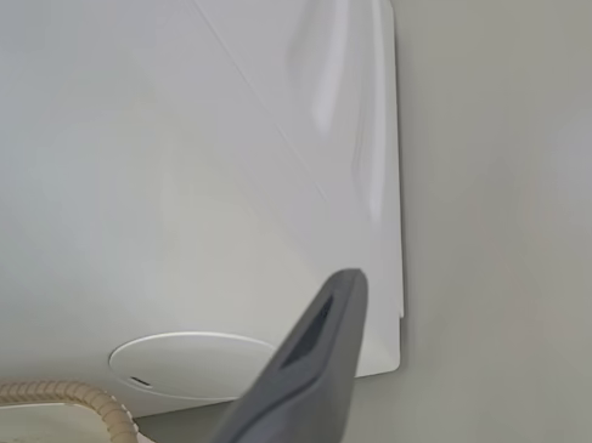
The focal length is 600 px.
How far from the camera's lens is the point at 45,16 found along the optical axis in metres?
0.185

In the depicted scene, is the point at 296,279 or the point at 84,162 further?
the point at 296,279

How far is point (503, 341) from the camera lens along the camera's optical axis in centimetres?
38.2

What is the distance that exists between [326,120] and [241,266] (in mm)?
106

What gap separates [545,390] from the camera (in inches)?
13.85

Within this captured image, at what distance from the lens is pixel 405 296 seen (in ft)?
1.439

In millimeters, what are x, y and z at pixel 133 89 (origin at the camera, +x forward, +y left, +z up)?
(204, 49, 41)

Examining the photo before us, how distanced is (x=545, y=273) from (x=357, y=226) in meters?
0.143

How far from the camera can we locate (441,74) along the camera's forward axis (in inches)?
21.87

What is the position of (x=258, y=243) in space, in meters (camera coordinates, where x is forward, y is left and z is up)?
(0.272, 0.014, -0.010)

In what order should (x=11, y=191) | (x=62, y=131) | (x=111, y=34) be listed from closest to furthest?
(x=111, y=34) < (x=62, y=131) < (x=11, y=191)

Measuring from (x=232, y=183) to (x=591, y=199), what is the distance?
0.292 metres

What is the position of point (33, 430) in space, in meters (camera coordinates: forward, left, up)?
(0.394, 0.144, -0.119)

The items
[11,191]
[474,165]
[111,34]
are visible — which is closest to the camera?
[111,34]

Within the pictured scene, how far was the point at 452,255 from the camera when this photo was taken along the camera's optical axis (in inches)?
17.27

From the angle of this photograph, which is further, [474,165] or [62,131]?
[474,165]

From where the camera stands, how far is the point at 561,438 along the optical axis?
1.091 feet

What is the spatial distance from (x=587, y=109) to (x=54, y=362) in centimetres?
41.3

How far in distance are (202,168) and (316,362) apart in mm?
157

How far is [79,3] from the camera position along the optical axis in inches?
7.10

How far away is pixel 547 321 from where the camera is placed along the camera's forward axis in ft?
1.231

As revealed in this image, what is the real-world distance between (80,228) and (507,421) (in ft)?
0.845

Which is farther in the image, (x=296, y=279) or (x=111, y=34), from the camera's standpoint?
(x=296, y=279)
